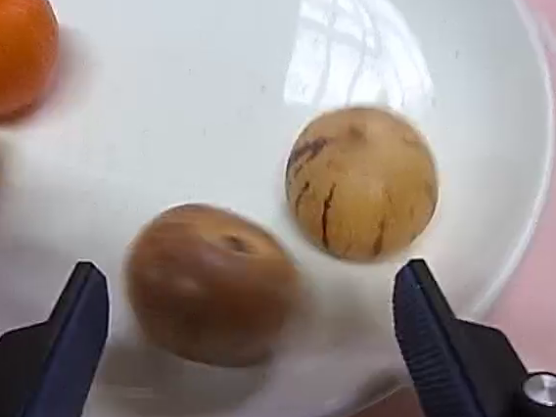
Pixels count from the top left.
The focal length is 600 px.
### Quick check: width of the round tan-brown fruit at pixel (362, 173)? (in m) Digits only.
0.039

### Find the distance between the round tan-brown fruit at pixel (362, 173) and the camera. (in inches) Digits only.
5.8

